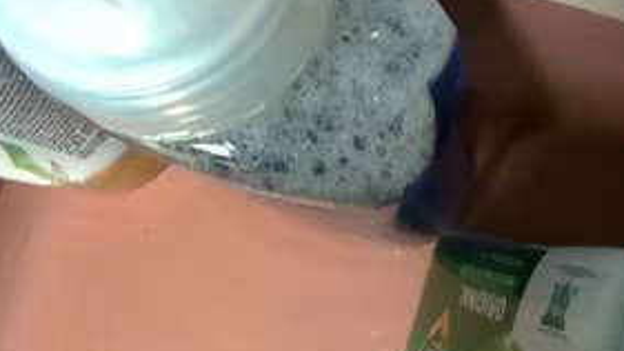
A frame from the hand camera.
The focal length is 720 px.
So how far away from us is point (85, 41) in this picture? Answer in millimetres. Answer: 87 millimetres
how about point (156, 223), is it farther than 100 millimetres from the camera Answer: yes
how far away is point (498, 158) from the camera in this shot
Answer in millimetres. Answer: 201 millimetres
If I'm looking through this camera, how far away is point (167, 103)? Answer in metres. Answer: 0.092 metres
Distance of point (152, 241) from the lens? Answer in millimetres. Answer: 218 millimetres
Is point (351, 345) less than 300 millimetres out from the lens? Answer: yes
